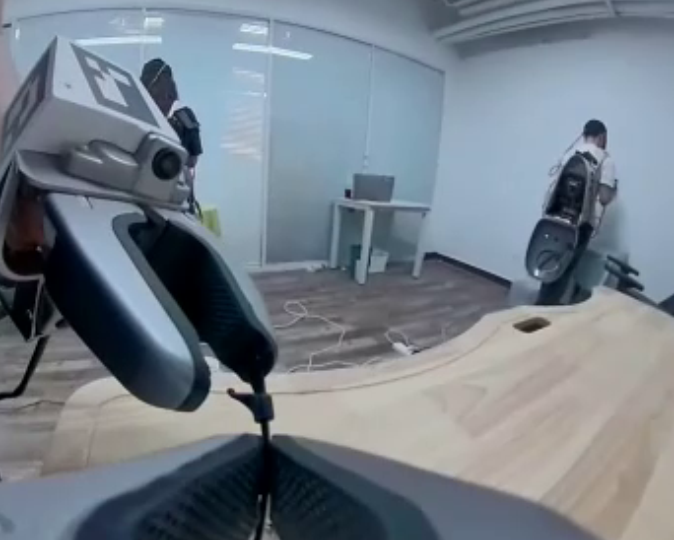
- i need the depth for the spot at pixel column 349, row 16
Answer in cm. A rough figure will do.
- around 260 centimeters
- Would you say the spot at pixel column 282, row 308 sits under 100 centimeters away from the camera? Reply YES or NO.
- NO
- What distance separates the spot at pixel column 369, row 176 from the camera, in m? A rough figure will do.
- around 2.85 meters
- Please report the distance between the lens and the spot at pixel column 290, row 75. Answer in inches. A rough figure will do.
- around 100 inches
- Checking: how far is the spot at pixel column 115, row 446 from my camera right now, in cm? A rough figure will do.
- around 17 centimeters
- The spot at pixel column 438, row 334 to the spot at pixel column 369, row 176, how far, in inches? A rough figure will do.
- around 62 inches
